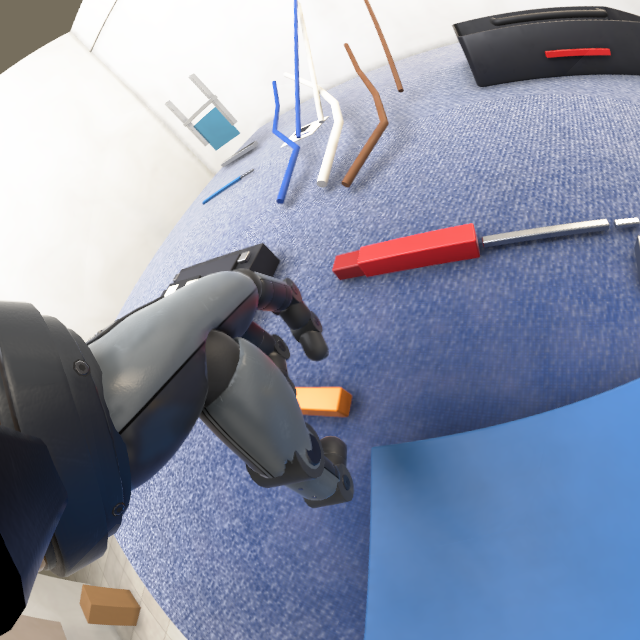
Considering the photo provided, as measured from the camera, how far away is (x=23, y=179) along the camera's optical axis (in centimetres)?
94.7

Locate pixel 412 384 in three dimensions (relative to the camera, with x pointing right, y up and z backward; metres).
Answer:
(0.078, -0.054, -0.242)

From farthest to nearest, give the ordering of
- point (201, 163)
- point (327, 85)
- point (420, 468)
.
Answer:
point (201, 163)
point (327, 85)
point (420, 468)

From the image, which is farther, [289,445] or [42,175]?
[42,175]

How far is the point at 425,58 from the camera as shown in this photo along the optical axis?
31.67 inches

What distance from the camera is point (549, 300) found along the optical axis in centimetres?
20.3

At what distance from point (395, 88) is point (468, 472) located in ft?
3.239

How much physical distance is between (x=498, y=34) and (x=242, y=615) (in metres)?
0.972

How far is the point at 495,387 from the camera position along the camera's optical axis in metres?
0.199

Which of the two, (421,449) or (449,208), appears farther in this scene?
(449,208)

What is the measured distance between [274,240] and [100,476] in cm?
51.1

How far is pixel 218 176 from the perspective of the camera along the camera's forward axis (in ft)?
4.083

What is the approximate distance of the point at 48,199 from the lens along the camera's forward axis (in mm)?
1099

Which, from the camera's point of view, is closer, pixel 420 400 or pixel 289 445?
pixel 289 445

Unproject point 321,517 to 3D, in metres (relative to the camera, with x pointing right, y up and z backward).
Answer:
(0.001, -0.166, -0.216)

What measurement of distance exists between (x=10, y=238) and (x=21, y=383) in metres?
1.887

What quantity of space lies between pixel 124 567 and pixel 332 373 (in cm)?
216.8

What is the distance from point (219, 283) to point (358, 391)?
193mm

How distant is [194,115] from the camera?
1017 millimetres

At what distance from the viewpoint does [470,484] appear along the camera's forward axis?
127 millimetres

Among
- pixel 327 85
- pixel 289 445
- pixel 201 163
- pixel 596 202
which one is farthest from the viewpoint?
pixel 201 163

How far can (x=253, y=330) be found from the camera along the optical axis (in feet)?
0.520

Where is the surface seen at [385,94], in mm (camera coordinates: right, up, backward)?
(197, 677, -713)
